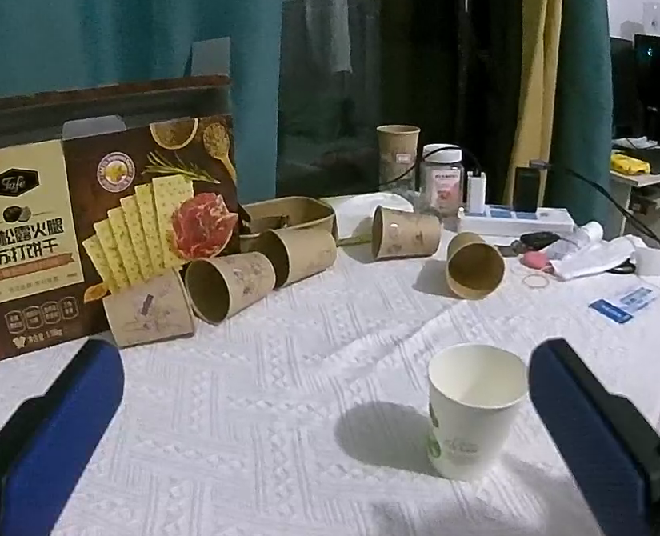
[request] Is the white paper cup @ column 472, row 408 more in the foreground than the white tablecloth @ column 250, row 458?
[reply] Yes
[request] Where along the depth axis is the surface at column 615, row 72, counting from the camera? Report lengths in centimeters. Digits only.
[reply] 147.9
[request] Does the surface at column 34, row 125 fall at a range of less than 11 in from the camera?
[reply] No
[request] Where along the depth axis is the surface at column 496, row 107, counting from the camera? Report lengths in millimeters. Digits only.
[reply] 1210
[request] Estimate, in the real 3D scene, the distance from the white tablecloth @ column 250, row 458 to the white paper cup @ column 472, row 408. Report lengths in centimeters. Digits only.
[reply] 17.2
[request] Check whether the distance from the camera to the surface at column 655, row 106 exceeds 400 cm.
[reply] No
